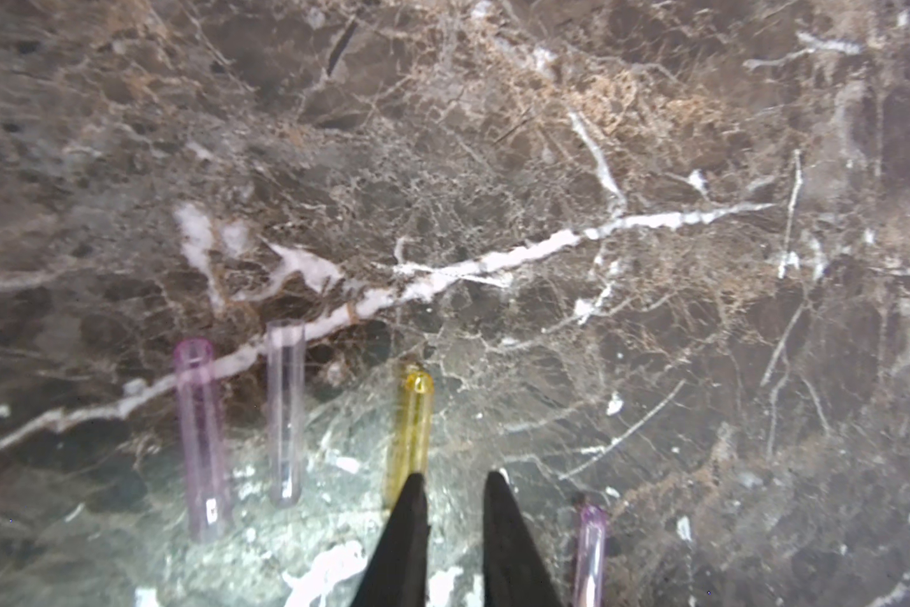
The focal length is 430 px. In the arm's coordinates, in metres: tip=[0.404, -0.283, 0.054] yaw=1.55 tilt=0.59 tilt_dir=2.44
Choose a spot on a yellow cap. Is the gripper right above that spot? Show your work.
Yellow cap: at (411, 432)
Spot straight below the gripper: (402, 420)
Offset right in the picture ≈ 0.003 m
Offset up in the picture ≈ -0.004 m
Picture right, in the arm's axes = (cos(yaw), sin(yaw)) = (cos(1.55), sin(1.55)) = (0.021, 1.000)
Picture up, in the arm's axes = (-sin(yaw), cos(yaw)) = (-1.000, 0.021)
Move = offset right × picture right + offset up × picture up = 0.003 × (0.021, 1.000) + (-0.004) × (-1.000, 0.021) = (0.004, 0.003) m
New position = tip + move = (0.404, -0.283) + (0.004, 0.003) = (0.408, -0.280) m
Distance to move = √(0.004² + 0.003²) = 0.005 m
Lined up (within 0.02 m)? 0.005 < 0.02, so yes
